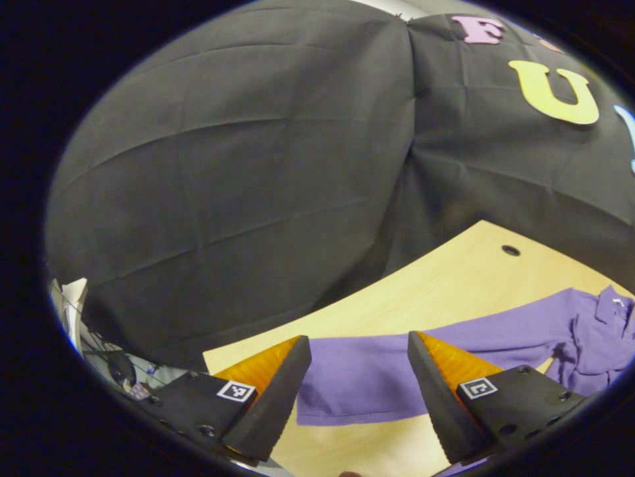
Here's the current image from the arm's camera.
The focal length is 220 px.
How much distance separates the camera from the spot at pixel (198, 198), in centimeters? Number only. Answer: 57.1
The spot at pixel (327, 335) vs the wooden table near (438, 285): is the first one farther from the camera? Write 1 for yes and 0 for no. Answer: 0
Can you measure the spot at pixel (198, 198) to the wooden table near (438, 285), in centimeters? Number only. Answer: 67.5
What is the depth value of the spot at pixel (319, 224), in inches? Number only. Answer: 31.1
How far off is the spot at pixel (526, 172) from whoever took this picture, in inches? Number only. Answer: 15.6
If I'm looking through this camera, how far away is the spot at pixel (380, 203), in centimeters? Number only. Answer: 88.1
